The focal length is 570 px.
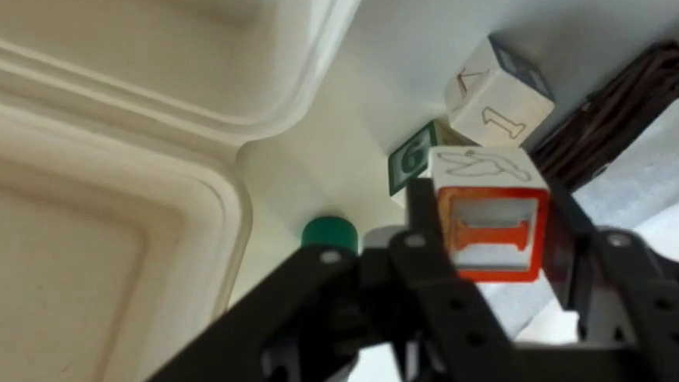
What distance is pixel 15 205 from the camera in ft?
0.727

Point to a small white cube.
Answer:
[494,233]

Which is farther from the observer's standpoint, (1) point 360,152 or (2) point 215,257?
(1) point 360,152

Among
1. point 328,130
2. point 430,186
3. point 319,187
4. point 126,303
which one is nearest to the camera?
point 430,186

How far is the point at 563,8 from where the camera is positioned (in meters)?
0.216

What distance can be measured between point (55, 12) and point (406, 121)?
140mm

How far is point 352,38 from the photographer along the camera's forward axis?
0.745 ft

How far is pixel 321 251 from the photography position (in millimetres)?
122

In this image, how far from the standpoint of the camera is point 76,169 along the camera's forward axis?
22.0cm

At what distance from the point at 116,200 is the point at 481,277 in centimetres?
14.6

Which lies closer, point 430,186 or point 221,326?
point 221,326

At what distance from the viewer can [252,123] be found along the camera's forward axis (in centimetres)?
20.2

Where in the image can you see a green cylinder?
(328,233)

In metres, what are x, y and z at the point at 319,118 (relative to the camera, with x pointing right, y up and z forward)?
(-0.009, 0.032, 0.251)

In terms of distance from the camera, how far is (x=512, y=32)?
0.731 feet

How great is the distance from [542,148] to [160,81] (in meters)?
0.161

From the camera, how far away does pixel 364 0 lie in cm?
21.7

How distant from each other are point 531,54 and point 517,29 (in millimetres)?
13

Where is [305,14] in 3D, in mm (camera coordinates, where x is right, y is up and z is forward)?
(-11, 59, 189)
